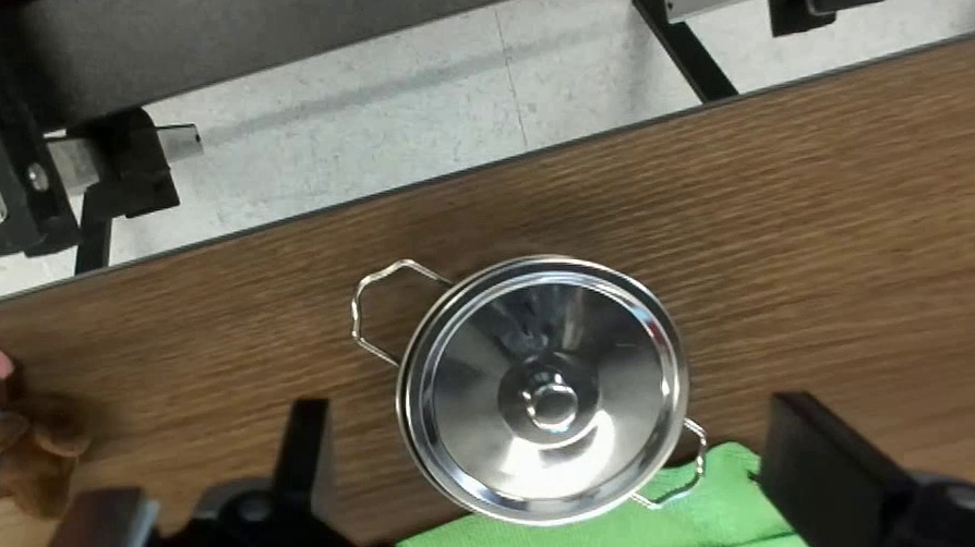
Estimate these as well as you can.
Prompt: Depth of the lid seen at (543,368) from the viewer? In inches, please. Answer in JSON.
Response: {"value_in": 10.5}

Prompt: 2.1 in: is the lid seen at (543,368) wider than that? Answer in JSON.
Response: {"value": true}

